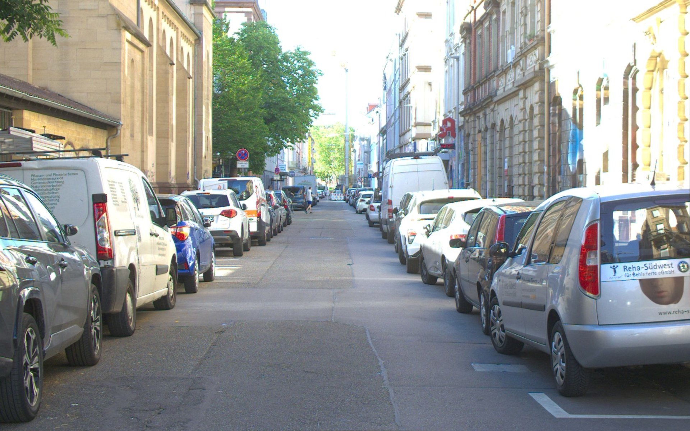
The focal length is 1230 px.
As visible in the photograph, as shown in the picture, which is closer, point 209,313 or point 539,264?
point 539,264

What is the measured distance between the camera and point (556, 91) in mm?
31942

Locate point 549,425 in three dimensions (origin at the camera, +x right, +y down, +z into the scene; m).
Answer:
(1.45, 1.50, 8.63)

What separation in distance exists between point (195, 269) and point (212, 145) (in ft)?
139

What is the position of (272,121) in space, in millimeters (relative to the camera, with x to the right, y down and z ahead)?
(-4264, -5421, 75170)

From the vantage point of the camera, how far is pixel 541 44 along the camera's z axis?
3379cm

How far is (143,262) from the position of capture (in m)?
13.3

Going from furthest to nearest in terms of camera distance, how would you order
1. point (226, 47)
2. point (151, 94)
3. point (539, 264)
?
1. point (226, 47)
2. point (151, 94)
3. point (539, 264)

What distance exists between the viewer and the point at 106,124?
114 ft

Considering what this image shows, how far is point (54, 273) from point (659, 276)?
4.43 meters

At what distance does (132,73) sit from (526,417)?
29.7 metres

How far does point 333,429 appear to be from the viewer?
27.3 feet

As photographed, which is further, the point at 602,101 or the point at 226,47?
the point at 226,47

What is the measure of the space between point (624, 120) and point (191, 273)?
1070 cm

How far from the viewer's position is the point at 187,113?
53764 millimetres

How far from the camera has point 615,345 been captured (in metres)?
8.92

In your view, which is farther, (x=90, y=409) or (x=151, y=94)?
(x=151, y=94)

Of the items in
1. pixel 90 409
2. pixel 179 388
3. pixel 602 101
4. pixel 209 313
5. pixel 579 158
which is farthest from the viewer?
pixel 579 158

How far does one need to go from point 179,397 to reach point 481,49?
41400mm

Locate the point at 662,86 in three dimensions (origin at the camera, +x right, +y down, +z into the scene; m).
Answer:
(5.61, -2.18, 21.60)

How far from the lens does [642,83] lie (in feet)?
78.4

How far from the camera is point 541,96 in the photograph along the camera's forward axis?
33983 mm

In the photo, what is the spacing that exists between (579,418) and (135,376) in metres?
3.81
